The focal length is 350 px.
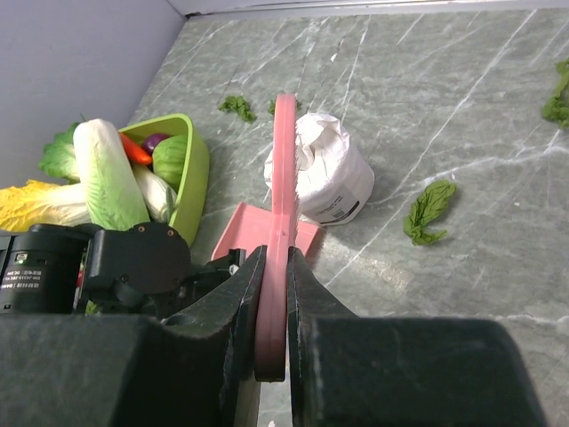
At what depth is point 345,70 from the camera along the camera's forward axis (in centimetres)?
58.0

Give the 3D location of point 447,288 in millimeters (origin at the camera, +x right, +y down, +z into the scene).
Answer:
(177, 87, 393)

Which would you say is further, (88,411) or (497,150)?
(497,150)

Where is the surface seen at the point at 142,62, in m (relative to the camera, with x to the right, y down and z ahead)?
(-0.381, -0.382, 0.891)

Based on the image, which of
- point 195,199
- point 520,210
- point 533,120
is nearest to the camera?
point 520,210

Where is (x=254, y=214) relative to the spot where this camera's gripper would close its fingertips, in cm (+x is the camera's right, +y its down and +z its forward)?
(-5.3, -1.3, 41.4)

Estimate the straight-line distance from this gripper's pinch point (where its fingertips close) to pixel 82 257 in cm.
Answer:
23.7

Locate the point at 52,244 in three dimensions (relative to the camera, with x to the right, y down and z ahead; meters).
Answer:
(-0.196, 0.027, 0.285)

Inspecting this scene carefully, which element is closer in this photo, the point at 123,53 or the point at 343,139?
the point at 343,139

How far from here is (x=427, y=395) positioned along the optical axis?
1.16 inches

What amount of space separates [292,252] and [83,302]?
22.5 cm

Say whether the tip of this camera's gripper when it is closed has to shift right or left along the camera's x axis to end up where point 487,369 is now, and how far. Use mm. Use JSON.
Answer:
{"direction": "right", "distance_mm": 23}

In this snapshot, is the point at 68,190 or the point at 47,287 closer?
the point at 47,287

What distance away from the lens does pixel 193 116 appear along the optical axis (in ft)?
2.429

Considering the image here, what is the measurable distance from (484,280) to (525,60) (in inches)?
11.38

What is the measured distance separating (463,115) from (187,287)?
0.400m

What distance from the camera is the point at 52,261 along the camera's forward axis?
28.0 centimetres

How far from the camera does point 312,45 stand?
63.9 cm

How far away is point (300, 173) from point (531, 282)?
0.271m

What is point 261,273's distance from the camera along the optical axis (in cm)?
11.4

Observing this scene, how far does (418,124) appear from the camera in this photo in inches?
18.94

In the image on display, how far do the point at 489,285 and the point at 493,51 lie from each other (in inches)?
12.38

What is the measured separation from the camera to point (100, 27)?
0.793 m

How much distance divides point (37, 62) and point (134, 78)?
0.693 feet

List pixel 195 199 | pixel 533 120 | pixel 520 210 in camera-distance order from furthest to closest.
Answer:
pixel 195 199
pixel 533 120
pixel 520 210

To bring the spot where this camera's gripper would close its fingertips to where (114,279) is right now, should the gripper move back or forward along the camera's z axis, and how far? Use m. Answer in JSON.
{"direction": "forward", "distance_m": 0.092}

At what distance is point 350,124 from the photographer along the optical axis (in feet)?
1.759
